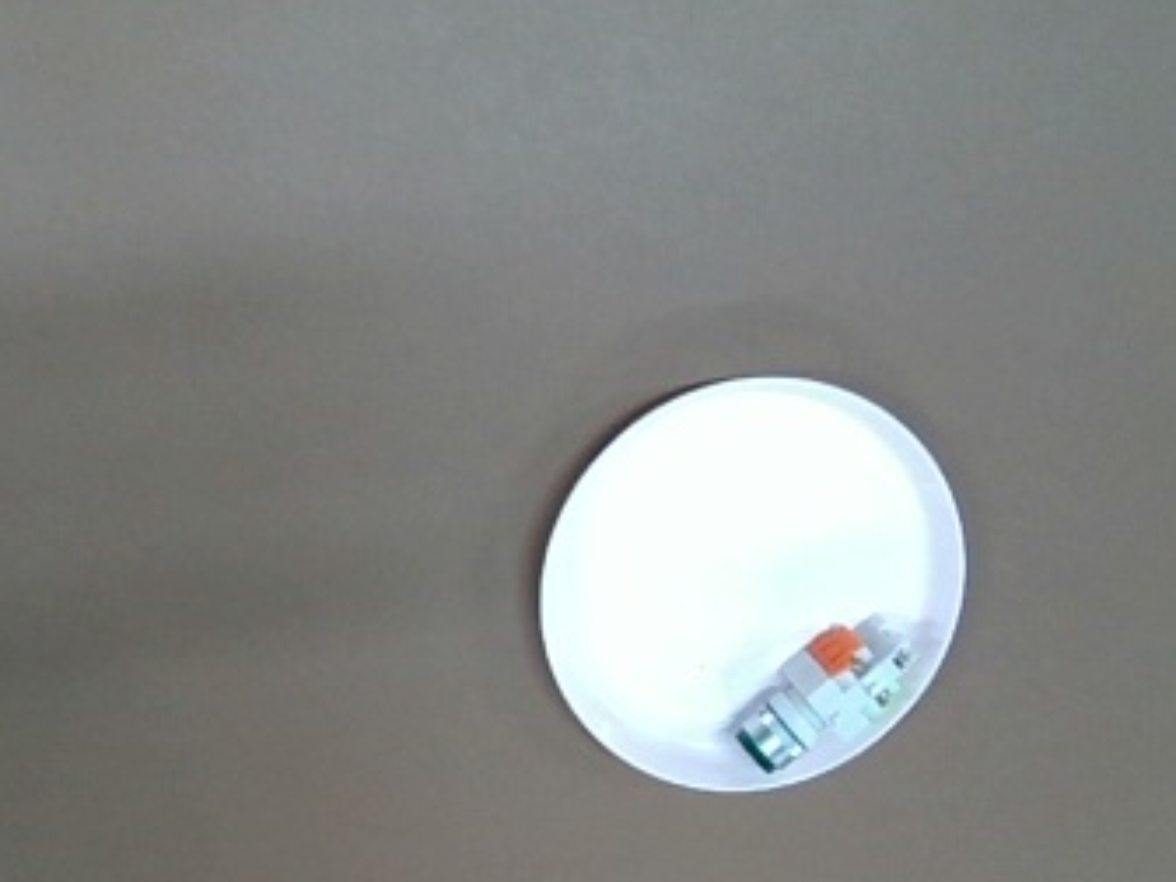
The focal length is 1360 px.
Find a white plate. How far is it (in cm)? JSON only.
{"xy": [694, 586], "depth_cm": 58.7}
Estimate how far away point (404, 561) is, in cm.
57.6
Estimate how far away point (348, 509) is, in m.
0.567
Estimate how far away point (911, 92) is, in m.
0.536
